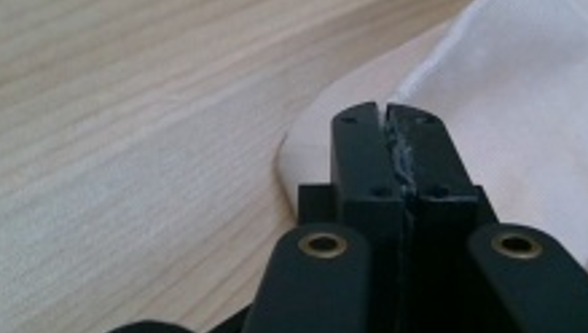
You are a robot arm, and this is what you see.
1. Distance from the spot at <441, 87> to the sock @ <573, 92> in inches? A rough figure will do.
Around 2 in
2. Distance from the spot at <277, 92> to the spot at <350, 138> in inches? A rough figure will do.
Around 3 in
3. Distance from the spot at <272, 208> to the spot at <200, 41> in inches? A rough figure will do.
Around 2 in
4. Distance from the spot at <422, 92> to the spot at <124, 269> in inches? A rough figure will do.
Around 4 in
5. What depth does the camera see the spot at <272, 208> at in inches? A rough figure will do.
Around 6 in
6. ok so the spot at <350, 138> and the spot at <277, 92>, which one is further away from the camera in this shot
The spot at <277, 92>
